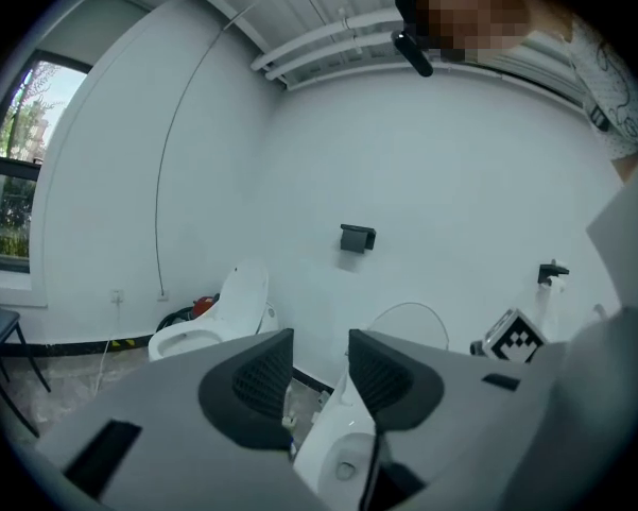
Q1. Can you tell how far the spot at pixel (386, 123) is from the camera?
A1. 82.3 cm

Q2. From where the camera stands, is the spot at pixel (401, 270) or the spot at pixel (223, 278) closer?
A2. The spot at pixel (401, 270)

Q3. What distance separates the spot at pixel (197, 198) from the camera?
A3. 96.0 cm

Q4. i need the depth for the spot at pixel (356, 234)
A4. 77.8 cm

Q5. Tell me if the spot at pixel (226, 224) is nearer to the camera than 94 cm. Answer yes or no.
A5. No

